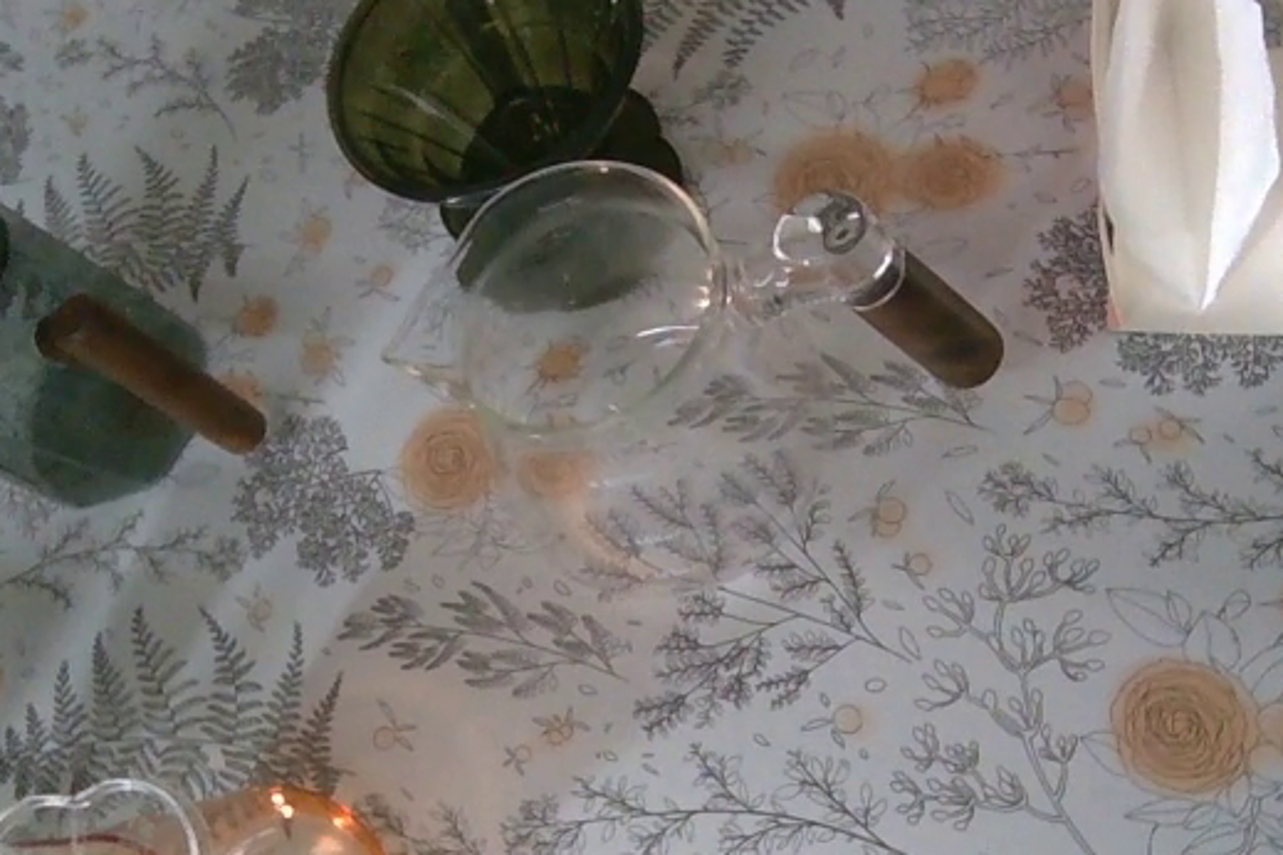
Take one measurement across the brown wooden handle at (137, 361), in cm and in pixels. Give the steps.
Physical size ≈ 7.9 cm
Edge pixels: (48, 316), (265, 428)
Apparent size = √((265 − 48)² + (428 − 316)²) = 244 px
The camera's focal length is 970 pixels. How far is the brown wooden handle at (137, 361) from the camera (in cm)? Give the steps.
Distance from the camera = focal length × physical size / apparent size = 970 × 7.9 / 244 = 31.4 cm
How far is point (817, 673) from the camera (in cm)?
31.0
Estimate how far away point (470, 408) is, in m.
0.366
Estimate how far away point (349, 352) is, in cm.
38.3
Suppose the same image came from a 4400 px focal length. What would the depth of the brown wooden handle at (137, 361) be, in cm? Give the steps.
Distance from the camera = focal length × physical size / apparent size = 4400 × 7.9 / 244 = 142.5 cm
